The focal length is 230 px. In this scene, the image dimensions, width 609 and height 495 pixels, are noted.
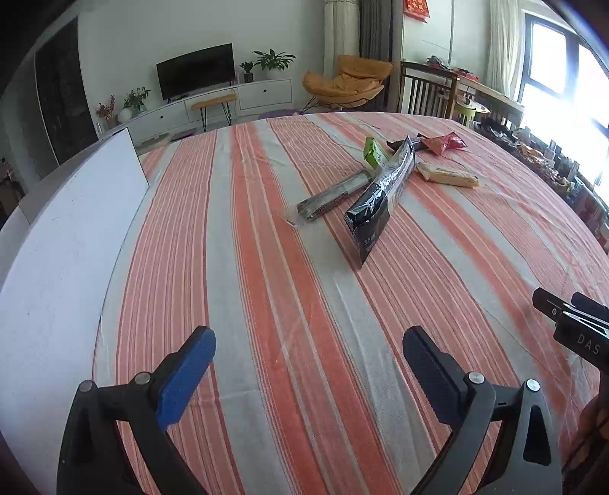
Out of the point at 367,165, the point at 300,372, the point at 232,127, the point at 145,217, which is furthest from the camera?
the point at 232,127

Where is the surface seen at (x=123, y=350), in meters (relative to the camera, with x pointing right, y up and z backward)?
(-0.140, -0.067, -0.130)

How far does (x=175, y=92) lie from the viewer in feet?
6.015

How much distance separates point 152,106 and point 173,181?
9.278 ft

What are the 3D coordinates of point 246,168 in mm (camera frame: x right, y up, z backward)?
(-81, 126, -290)

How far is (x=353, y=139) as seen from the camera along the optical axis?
0.351m

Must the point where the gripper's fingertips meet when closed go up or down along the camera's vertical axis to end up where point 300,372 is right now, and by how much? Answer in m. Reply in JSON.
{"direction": "down", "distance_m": 0.030}

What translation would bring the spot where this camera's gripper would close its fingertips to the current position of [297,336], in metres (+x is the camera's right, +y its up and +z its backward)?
(-0.005, -0.012, -0.013)

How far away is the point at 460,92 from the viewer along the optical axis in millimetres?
1235

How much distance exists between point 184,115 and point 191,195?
2.602m

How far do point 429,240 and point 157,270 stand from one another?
24.9 centimetres

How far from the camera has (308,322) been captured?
0.150 m

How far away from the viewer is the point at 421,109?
1.682 metres

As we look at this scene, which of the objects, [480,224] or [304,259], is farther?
[480,224]

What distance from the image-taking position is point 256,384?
0.123 meters

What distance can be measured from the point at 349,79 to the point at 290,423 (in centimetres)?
245.8

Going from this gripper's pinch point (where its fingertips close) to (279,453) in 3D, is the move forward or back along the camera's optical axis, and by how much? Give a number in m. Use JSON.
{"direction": "back", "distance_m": 0.034}

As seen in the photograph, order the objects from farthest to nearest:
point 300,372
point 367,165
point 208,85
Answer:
point 208,85, point 367,165, point 300,372

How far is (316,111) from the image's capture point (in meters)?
2.050

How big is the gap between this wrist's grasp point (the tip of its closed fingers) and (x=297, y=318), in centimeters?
2.2

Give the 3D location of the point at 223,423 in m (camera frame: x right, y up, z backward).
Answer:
(-0.048, -0.093, -0.106)

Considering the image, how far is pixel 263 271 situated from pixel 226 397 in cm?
9.6

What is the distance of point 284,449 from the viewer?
0.321 feet

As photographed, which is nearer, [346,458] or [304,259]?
[346,458]

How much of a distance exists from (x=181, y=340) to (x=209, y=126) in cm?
264.3

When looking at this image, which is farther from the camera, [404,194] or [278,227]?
[404,194]

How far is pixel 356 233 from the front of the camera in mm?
166
